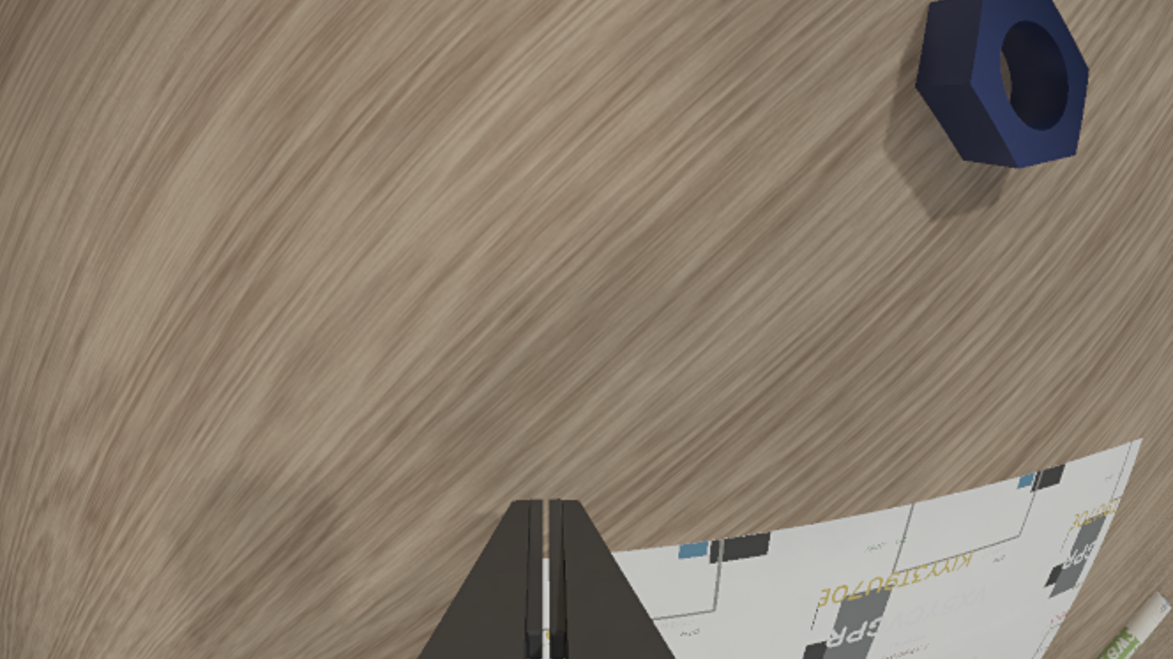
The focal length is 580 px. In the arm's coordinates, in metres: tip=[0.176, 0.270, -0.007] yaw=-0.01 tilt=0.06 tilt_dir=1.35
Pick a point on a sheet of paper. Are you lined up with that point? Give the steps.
Sheet of paper: at (862, 638)
Spot straight below the gripper: (544, 463)
Offset right in the picture ≈ 0.092 m
Offset up in the picture ≈ -0.064 m
Picture right, in the arm's axes = (cos(yaw), sin(yaw)) = (cos(-0.01), sin(-0.01)) = (1.000, -0.010)
Picture up, in the arm's axes = (-sin(yaw), cos(yaw)) = (0.010, 1.000)
Move = offset right × picture right + offset up × picture up = 0.092 × (1.000, -0.010) + (-0.064) × (0.010, 1.000) = (0.091, -0.065) m
Target = tip + move = (0.176, 0.270) + (0.091, -0.065) = (0.267, 0.205) m
Length of the move = √(0.091² + (-0.065)²) = 0.112 m
Lined up (within 0.02 m)? 0.112 ≥ 0.02, so no
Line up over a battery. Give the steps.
Battery: at (1127, 635)
Spot straight below the gripper: (544, 463)
Offset right in the picture ≈ 0.280 m
Offset up in the picture ≈ -0.117 m
Picture right, in the arm's axes = (cos(yaw), sin(yaw)) = (cos(-0.01), sin(-0.01)) = (1.000, -0.010)
Picture up, in the arm's axes = (-sin(yaw), cos(yaw)) = (0.010, 1.000)
Move = offset right × picture right + offset up × picture up = 0.280 × (1.000, -0.010) + (-0.117) × (0.010, 1.000) = (0.279, -0.120) m
Target = tip + move = (0.176, 0.270) + (0.279, -0.120) = (0.455, 0.150) m
Length of the move = √(0.279² + (-0.120)²) = 0.304 m
Lined up before the move (within 0.02 m)? 0.304 ≥ 0.02, so no
